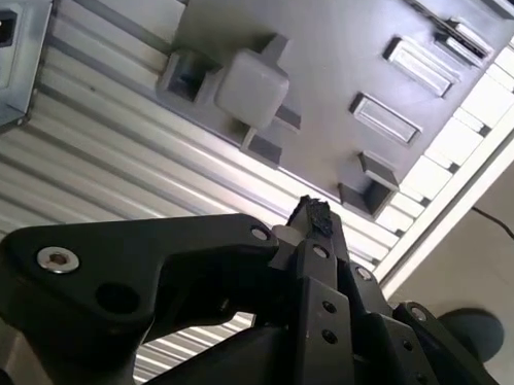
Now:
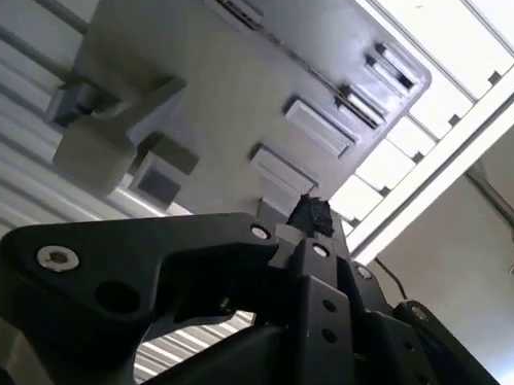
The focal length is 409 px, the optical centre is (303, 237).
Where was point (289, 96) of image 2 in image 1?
[390, 38]
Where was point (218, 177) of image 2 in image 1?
[319, 134]
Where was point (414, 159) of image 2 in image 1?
out of view
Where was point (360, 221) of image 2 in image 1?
[459, 166]
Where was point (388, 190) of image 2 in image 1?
[489, 130]
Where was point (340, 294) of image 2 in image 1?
on the gripper
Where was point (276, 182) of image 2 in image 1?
[379, 131]
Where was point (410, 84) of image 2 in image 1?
out of view
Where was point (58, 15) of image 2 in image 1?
out of view
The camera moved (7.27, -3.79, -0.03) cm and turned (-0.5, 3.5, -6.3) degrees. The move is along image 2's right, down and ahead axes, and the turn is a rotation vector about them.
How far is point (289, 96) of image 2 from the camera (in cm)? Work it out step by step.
In image 1: (390, 38)
Lens distortion: small
Without the rotation = (390, 38) rotated by (0.5, -3.5, 6.3) degrees = (386, 45)
Parallax in x = 386 − 289 = 97 px
Pixels from centre = 386 − 303 = 83 px
Depth = (focal length × move right − pixels from centre × move ahead) ÷ parallax = (409 × 7.27 − 83 × (-0.03)) ÷ 97 = (2973.43 − (-2.49)) ÷ 97 = 2975.92 ÷ 97 = 30.7 cm
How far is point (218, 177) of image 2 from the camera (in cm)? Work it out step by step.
In image 1: (319, 134)
Lens distortion: small
Without the rotation = (319, 134) rotated by (0.5, -3.5, 6.3) degrees = (305, 131)
Parallax in x = 305 − 218 = 87 px
Pixels from centre = 305 − 303 = 2 px
Depth = (focal length × move right − pixels from centre × move ahead) ÷ parallax = (409 × 7.27 − 2 × (-0.03)) ÷ 87 = (2973.43 − (-0.06)) ÷ 87 = 2973.49 ÷ 87 = 34.2 cm
